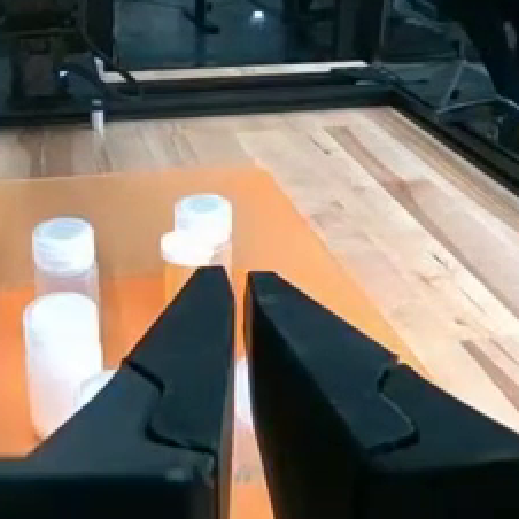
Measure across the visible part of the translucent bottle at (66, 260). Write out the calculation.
True size ≈ 3.1 cm
Edges: (35, 260), (95, 260)
Size in the image = 95 − 35 = 60 px
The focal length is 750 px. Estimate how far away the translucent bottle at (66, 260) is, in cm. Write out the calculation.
Depth = focal length × true size / size in the image = 750 × 3.1 / 60 = 38.8 cm
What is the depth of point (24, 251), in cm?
45.0
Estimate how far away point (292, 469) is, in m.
0.078
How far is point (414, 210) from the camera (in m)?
0.557
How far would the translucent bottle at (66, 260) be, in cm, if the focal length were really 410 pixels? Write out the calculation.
Depth = focal length × true size / size in the image = 410 × 3.1 / 60 = 21.2 cm
